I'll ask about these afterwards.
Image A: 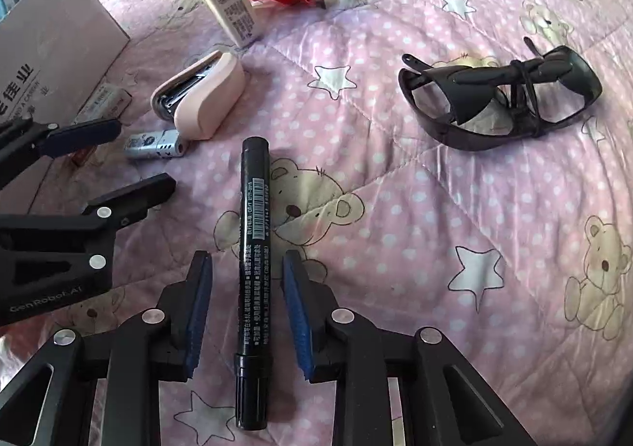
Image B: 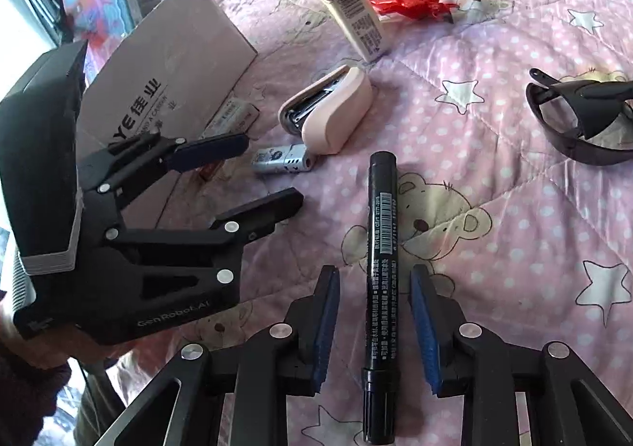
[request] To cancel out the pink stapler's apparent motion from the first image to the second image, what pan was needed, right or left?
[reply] right
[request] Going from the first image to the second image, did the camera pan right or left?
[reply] left
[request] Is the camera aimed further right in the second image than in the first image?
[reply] no
